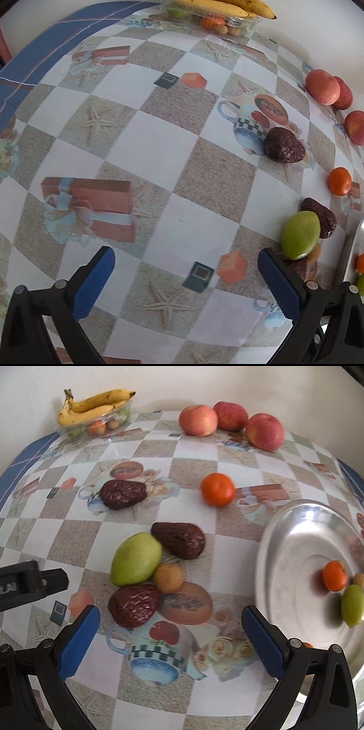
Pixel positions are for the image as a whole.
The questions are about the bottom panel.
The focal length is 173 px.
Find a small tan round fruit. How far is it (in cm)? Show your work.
Position in the image: (168, 578)
Edges: (152, 579), (183, 576)
Size in pixels = √((183 − 152)² + (579 − 576)²) = 31 px
Physical size ≈ 2.6 cm
Depth = focal length × physical size / size in pixels = 173 × 2.6 / 31 = 14.5 cm
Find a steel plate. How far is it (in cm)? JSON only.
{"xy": [283, 539], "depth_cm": 16.0}
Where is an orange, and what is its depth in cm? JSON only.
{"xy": [217, 489], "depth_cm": 16.6}
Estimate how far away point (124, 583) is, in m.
0.137
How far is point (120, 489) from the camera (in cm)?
17.8
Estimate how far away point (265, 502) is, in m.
0.188
